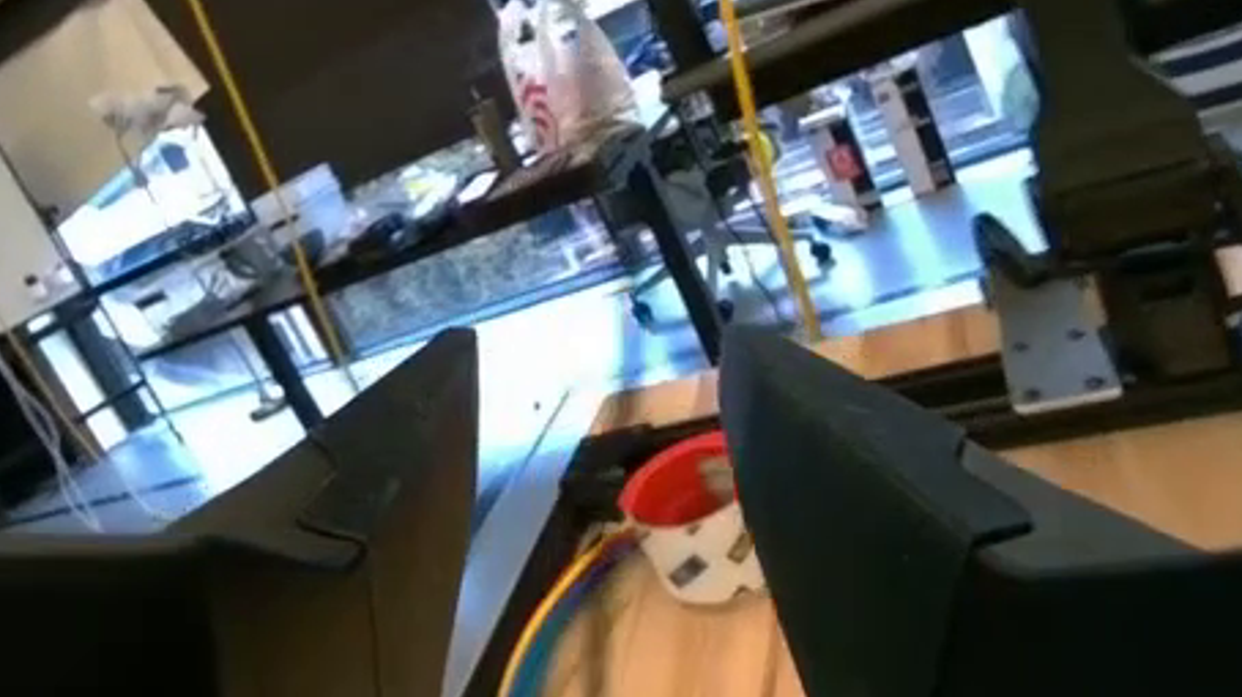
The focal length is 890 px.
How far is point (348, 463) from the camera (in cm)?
7.0
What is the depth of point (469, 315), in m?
3.769
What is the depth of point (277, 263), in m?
2.499
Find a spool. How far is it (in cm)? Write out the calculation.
Location: (677, 498)
Endpoints: (667, 450), (708, 603)
Size in pixels = √((708 − 667)² + (603 − 450)²) = 158 px
Physical size ≈ 8.8 cm
Distance = focal length × physical size / size in pixels = 890 × 8.8 / 158 = 49.6 cm
